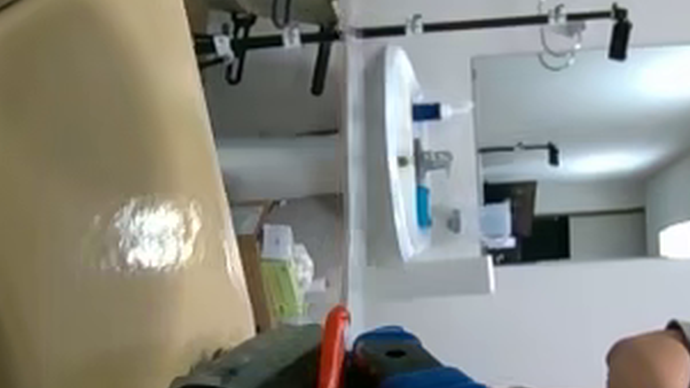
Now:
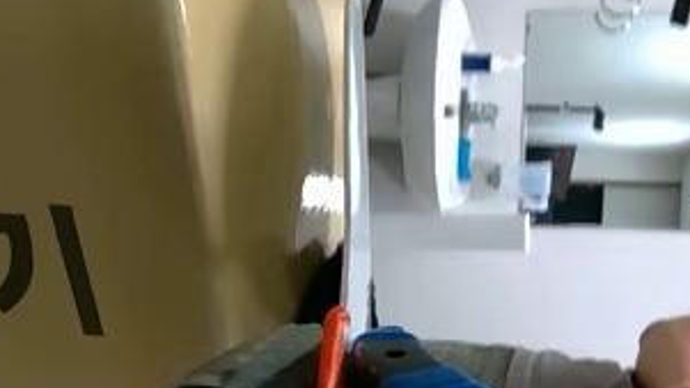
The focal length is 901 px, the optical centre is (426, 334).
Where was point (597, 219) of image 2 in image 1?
[564, 251]
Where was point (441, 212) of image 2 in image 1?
[403, 261]
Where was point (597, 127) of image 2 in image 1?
[552, 162]
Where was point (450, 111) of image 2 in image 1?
[404, 161]
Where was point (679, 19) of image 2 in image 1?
[617, 54]
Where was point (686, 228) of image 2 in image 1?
[653, 253]
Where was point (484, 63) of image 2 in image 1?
[434, 111]
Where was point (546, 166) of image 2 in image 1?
[505, 205]
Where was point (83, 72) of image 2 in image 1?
out of view
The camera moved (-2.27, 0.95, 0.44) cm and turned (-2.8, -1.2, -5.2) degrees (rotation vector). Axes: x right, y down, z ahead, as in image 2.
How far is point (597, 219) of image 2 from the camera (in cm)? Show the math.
Same point in image 1: (564, 251)
Lens distortion: small
With the camera's turn undone = (564, 251) rotated by (2.8, 1.2, 5.2) degrees = (593, 220)
Disparity in x = 593 - 597 = -4 px, too small to triangulate
Depth ≈ 251.9 cm
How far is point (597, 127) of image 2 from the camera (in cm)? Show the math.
Same point in image 1: (552, 162)
Lens distortion: small
With the camera's turn undone = (552, 162) rotated by (2.8, 1.2, 5.2) degrees = (590, 129)
Disparity in x = 590 - 597 = -7 px, too small to triangulate
Depth ≈ 249.8 cm
